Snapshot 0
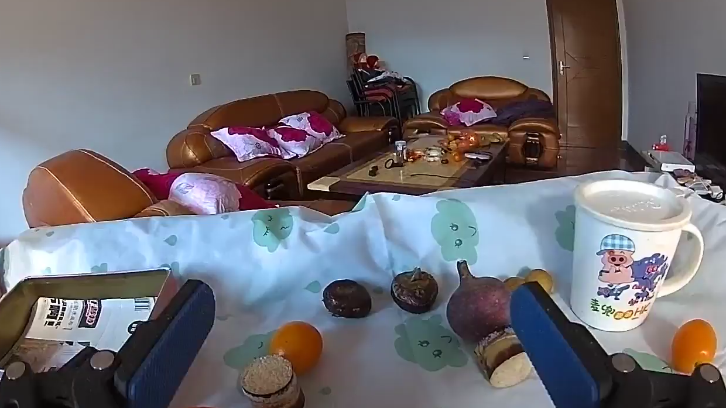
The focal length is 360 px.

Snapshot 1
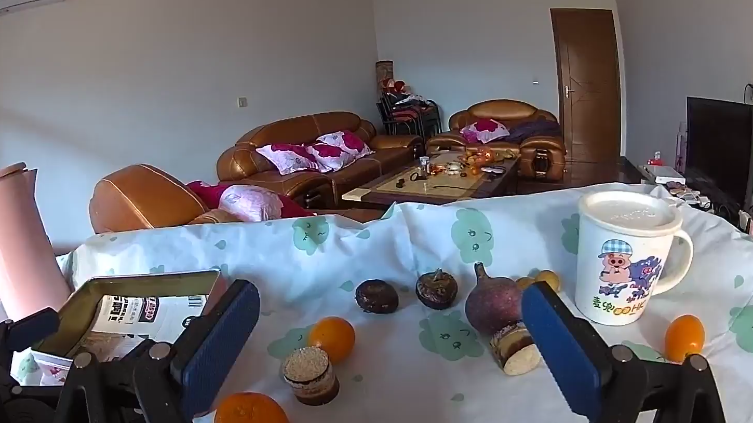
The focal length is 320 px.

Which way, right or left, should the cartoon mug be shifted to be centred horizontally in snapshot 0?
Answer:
Left.
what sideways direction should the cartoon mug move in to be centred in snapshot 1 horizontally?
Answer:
Left.
